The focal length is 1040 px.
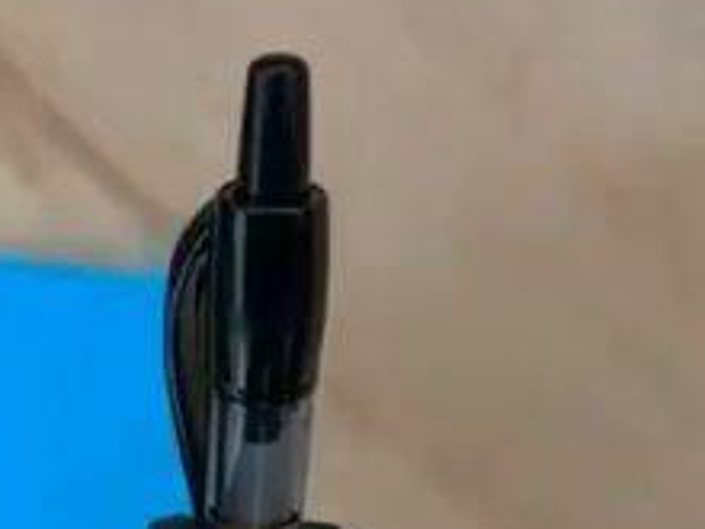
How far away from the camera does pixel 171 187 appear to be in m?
0.173

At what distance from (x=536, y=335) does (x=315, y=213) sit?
0.080m

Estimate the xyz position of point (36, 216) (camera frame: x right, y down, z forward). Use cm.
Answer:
(-5.5, -0.9, 17.8)

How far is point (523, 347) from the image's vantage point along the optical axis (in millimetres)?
164

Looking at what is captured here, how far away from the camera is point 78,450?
16.7cm

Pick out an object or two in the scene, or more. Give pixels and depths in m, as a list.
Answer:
- dark pen (261, 286): 0.090 m

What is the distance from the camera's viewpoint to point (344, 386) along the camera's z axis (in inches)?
6.67

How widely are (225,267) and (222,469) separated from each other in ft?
0.064

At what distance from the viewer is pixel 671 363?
0.160m

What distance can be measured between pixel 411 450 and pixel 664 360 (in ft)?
0.127

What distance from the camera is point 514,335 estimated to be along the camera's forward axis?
6.46 inches

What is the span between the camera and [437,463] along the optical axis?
0.167 meters

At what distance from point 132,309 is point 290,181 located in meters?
0.082

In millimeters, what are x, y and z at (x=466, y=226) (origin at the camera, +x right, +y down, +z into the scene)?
(16, -5, 165)

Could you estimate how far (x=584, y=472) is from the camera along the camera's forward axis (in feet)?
0.535
